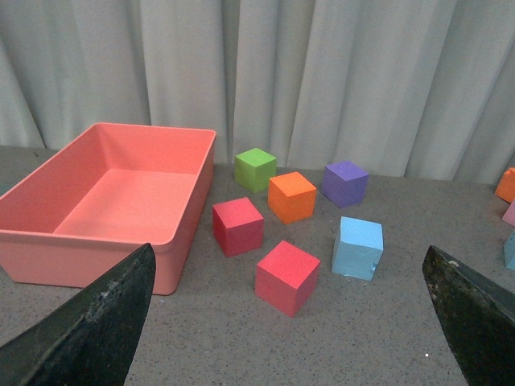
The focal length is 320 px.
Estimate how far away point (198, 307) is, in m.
0.409
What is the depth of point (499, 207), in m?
0.648
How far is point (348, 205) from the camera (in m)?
0.619
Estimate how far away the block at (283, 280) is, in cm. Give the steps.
True span ≈ 7.9 cm
Opposite edges: (269, 302), (302, 251)
Span in the image = sqrt((302 - 269)^2 + (302 - 251)^2) = 61 px
Depth = focal length * true span / span in the image = 320 * 7.9 / 61 = 41.4 cm
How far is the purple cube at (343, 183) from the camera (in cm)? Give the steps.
True span ≈ 8.0 cm
Opposite edges: (323, 180), (365, 188)
Span in the image = sqrt((365 - 323)^2 + (188 - 180)^2) = 43 px
Depth = focal length * true span / span in the image = 320 * 8.0 / 43 = 59.5 cm
